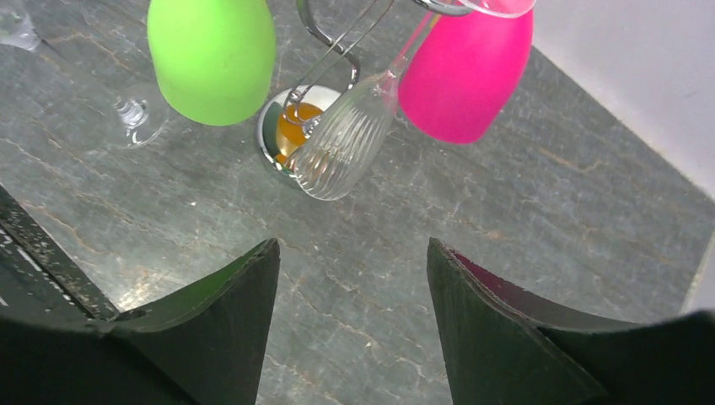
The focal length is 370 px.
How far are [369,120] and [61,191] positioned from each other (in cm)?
36.6

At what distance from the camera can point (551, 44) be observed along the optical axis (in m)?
0.615

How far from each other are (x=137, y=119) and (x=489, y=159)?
18.20 inches

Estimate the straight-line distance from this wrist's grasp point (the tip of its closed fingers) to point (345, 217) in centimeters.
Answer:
29.8

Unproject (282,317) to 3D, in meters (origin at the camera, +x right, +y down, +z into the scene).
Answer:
(-0.079, 0.123, 0.395)

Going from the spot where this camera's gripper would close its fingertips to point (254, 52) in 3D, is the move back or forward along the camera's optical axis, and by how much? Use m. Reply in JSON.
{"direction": "forward", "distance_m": 0.065}

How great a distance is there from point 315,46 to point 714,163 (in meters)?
0.655

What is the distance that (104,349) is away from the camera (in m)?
0.046

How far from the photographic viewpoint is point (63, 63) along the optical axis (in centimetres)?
43.5

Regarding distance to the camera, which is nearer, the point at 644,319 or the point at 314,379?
the point at 314,379

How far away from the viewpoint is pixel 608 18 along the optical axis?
541mm

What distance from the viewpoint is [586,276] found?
0.492 m

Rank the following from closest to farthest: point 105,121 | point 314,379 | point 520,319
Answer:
point 520,319
point 314,379
point 105,121

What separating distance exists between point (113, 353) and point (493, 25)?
254 mm

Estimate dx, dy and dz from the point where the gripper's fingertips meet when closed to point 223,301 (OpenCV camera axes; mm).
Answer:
(-30, 6, -65)

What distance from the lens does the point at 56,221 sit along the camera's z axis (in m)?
0.379

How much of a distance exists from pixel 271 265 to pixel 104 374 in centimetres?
8.5

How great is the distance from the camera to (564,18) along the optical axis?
1.897ft

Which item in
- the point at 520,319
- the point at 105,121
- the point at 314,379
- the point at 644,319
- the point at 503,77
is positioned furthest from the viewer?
the point at 644,319

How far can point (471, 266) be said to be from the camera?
0.361 ft

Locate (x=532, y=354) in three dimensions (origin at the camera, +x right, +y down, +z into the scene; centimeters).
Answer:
(2.9, 2.5, 5.9)

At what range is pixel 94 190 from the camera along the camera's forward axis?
39.7cm

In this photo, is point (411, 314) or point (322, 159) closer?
point (322, 159)

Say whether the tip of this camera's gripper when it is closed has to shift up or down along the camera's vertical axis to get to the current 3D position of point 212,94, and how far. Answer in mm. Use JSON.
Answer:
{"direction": "up", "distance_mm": 85}

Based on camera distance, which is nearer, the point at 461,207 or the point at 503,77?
the point at 503,77

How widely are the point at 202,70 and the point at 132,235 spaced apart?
264 mm

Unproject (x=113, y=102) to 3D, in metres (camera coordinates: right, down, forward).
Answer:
(-0.291, -0.122, 0.433)
